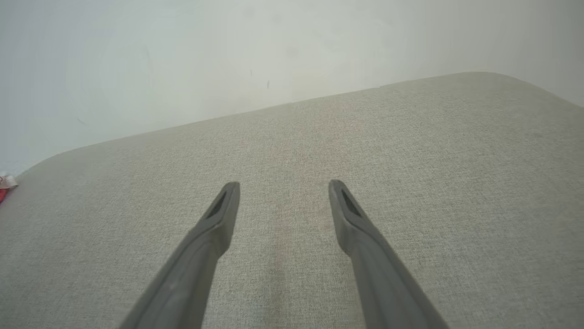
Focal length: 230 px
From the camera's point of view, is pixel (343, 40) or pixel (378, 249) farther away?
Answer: Of pixel (378, 249) and pixel (343, 40), the camera is farther from pixel (343, 40).
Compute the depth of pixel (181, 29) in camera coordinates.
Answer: From the lens, pixel (181, 29) is about 492 mm away.
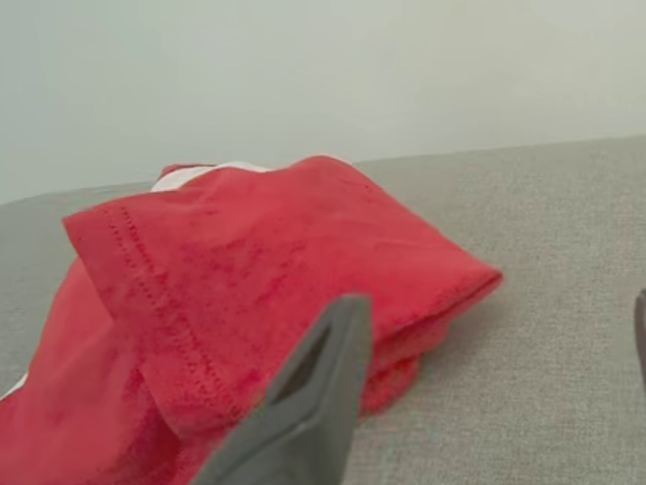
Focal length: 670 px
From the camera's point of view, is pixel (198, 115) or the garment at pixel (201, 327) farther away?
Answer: Of the garment at pixel (201, 327) and pixel (198, 115), the camera is farther from pixel (198, 115).
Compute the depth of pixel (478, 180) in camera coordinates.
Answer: From the lens, pixel (478, 180) is about 398 mm away.
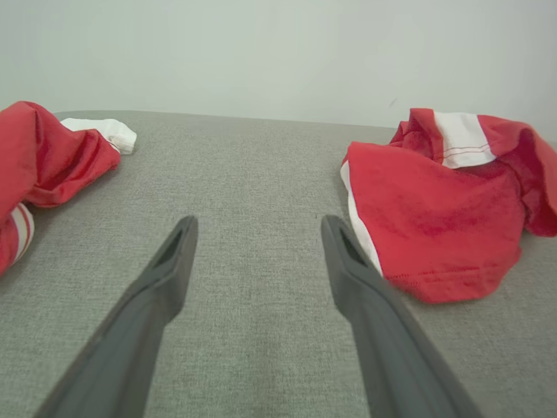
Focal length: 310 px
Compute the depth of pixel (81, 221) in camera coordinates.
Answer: From the lens, pixel (81, 221) is about 221 mm away.
